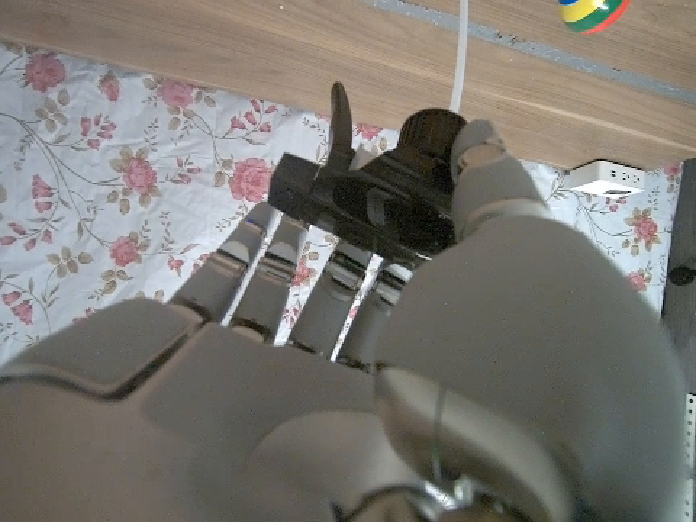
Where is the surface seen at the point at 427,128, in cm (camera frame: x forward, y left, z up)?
(13.1, -3.1, 4.8)

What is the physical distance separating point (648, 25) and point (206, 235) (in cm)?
68.6

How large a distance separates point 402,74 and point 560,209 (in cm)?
54.7

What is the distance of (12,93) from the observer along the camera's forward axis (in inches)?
19.90

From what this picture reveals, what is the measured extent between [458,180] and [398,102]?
0.556 metres

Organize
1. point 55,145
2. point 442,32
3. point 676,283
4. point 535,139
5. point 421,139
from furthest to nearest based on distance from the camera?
point 676,283, point 535,139, point 55,145, point 442,32, point 421,139

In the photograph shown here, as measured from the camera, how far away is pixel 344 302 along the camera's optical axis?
12.8 centimetres

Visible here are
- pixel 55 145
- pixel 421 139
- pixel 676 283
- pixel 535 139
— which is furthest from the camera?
pixel 676 283

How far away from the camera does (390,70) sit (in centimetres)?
52.0

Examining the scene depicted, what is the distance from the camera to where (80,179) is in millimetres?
533

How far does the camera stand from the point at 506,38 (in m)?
0.453

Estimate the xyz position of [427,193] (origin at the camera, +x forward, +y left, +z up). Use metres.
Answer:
(0.116, -0.027, 0.022)

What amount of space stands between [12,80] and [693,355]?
2540 millimetres

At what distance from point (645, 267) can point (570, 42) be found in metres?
0.674

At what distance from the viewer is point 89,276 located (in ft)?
1.739

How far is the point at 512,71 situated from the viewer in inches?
20.12

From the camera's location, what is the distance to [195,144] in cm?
59.1

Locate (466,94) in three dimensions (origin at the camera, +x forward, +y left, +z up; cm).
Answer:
(57.1, -19.9, 26.0)

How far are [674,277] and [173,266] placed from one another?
7.315 feet

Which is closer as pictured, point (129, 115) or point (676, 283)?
point (129, 115)

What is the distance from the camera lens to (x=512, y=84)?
540mm

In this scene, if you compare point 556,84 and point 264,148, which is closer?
point 556,84

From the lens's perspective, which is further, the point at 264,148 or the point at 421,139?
the point at 264,148
